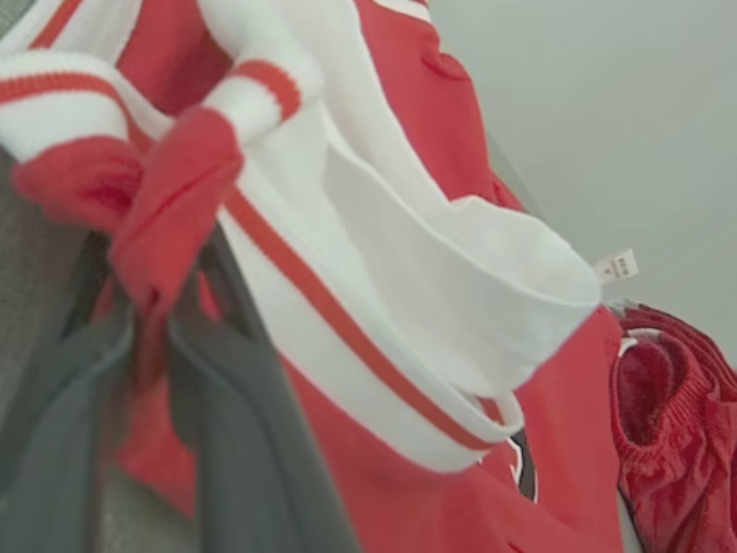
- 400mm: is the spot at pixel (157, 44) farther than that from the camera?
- no
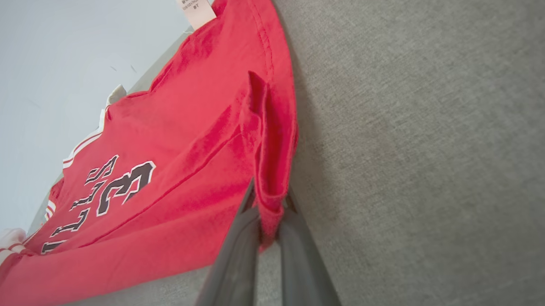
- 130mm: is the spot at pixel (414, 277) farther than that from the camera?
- no
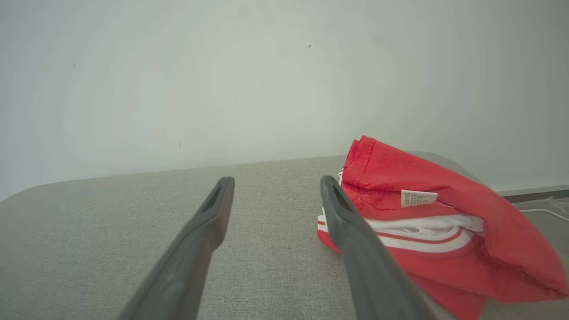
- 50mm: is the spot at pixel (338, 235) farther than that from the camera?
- yes
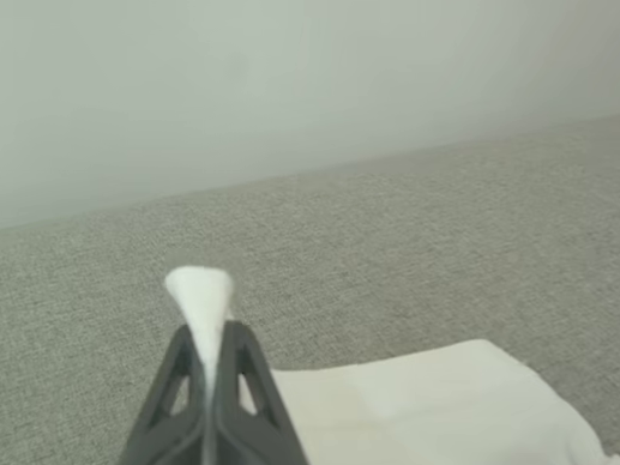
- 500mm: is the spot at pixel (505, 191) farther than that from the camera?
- no
